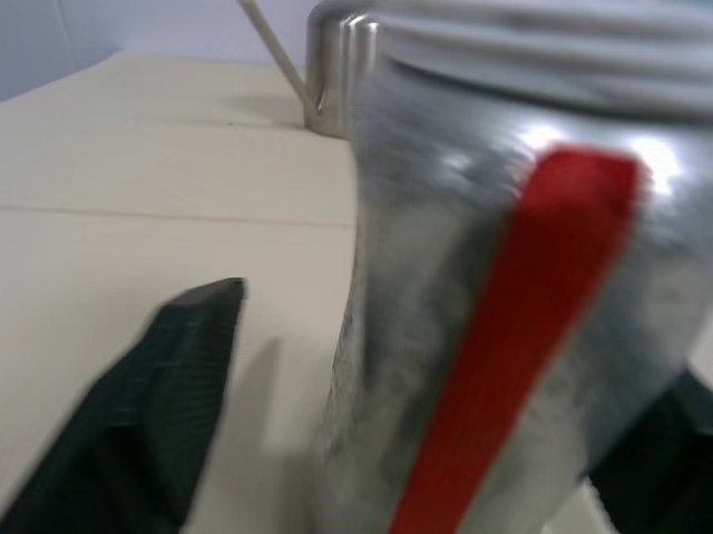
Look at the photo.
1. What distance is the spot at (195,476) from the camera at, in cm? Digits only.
7.0
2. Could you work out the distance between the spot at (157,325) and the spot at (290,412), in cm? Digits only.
6.4
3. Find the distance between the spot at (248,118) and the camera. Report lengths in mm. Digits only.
392
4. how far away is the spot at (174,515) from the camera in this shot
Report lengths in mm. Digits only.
67
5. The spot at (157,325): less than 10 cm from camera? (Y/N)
Y
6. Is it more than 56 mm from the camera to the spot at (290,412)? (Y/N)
Y
